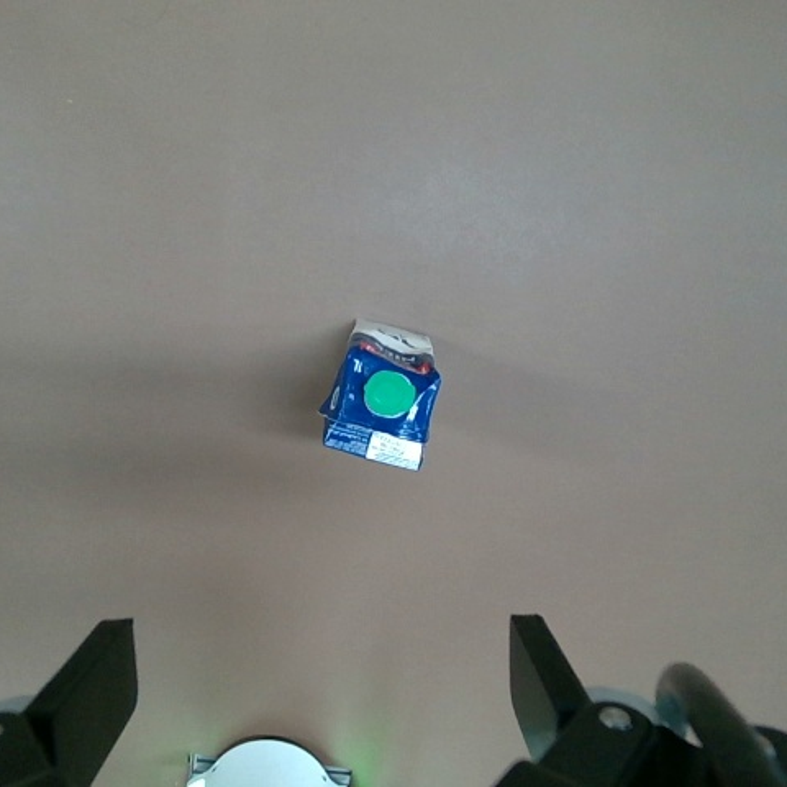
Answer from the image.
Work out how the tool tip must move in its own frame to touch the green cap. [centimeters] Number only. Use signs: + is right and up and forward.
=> (+2.9, +3.2, +28.1)
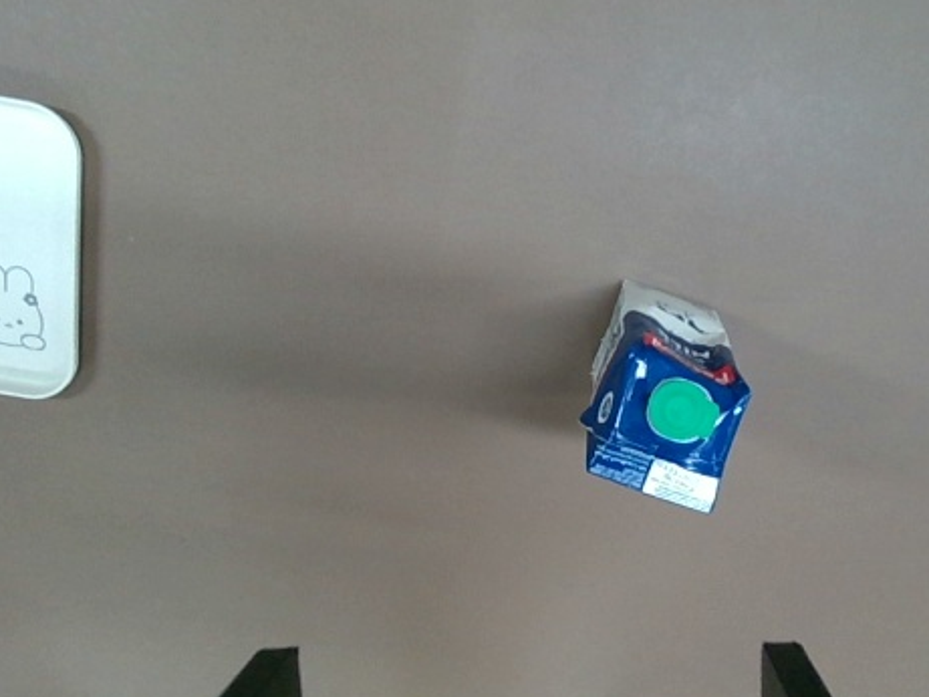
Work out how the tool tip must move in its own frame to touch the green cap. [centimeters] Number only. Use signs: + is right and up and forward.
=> (+6.4, +1.3, +23.6)
